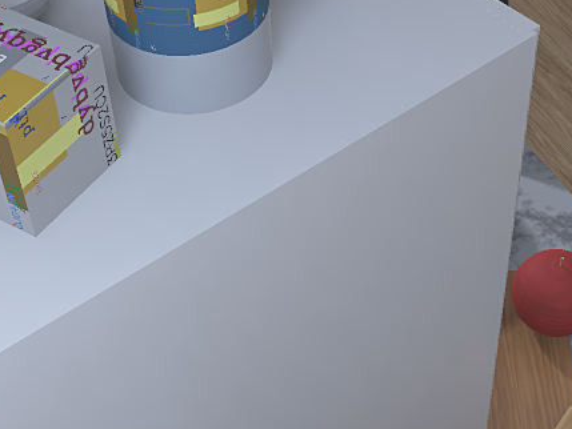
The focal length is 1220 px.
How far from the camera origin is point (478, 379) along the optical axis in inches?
36.00

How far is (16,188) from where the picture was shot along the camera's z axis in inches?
22.73

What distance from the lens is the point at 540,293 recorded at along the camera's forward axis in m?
1.06

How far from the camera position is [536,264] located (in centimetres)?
107.7

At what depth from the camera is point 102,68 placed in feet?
1.95

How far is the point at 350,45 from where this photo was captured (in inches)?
27.32

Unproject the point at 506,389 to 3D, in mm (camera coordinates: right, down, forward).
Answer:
(193, 154, 1069)

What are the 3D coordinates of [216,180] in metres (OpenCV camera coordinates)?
(-0.035, -0.017, 0.622)

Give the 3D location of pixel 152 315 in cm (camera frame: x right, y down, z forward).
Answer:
(-6.6, 5.0, 60.9)

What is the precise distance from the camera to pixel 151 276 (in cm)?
59.1

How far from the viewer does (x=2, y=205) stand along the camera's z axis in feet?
1.96

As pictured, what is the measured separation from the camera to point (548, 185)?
1245mm
